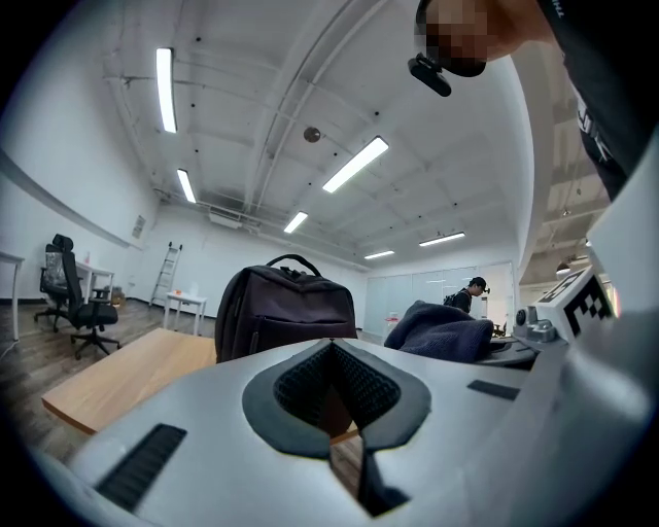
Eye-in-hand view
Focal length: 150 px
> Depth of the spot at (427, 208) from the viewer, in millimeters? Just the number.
3695
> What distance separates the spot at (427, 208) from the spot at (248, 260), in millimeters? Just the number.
5345
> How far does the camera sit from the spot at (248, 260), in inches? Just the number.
173.9
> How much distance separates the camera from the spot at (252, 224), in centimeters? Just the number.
419.8
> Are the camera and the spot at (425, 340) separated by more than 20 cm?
No.
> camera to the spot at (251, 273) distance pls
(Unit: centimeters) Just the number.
28.9
